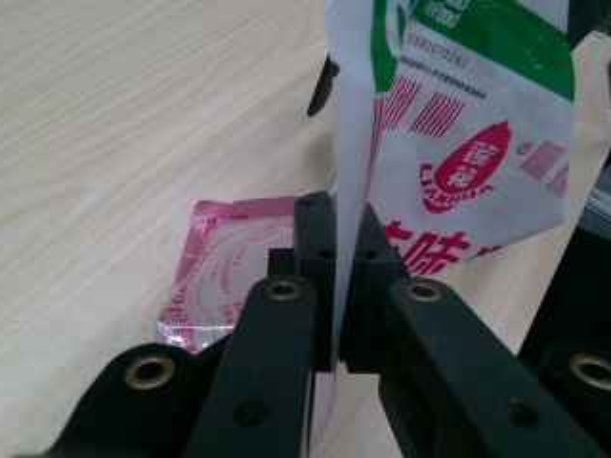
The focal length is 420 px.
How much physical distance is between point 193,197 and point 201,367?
0.19m

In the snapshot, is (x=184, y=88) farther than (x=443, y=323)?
Yes

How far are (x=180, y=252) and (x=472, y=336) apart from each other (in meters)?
0.18

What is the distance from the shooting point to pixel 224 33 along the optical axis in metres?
0.33

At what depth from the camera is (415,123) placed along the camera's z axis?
0.12 meters

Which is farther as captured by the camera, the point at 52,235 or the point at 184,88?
the point at 184,88

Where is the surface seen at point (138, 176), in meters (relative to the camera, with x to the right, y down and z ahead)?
(-0.098, -0.031, 0.242)

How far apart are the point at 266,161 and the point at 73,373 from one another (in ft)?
0.51

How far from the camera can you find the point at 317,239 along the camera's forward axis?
0.09 m

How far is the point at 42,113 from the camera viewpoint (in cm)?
25.7

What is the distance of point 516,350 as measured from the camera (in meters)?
0.22

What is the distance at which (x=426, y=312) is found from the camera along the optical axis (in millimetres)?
70

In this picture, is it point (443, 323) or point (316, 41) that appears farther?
point (316, 41)

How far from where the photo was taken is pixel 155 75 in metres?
0.29

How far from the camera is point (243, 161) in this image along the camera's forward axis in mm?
260

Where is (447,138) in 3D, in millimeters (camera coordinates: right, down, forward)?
(44, -28, 129)

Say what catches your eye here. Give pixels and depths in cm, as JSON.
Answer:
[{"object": "white packet", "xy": [459, 144], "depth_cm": 13.0}]

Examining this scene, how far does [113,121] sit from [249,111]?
3.45 inches
